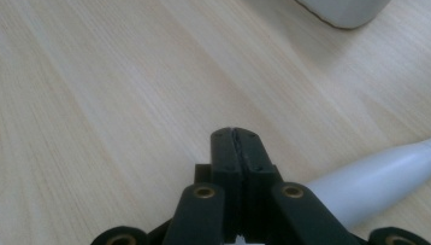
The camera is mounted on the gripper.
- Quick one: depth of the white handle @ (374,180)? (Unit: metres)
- Approximately 0.131 meters.
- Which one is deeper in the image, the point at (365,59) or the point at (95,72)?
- The point at (365,59).
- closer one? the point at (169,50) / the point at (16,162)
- Should be the point at (16,162).
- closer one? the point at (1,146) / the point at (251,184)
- The point at (251,184), it seems.
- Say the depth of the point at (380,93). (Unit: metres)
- I'd say 0.176 meters.
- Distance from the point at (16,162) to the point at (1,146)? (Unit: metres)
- That's roughly 0.011 meters.
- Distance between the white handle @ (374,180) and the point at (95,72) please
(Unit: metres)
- Roughly 0.159 meters.
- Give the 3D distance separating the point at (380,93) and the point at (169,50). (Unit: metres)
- About 0.141 meters.
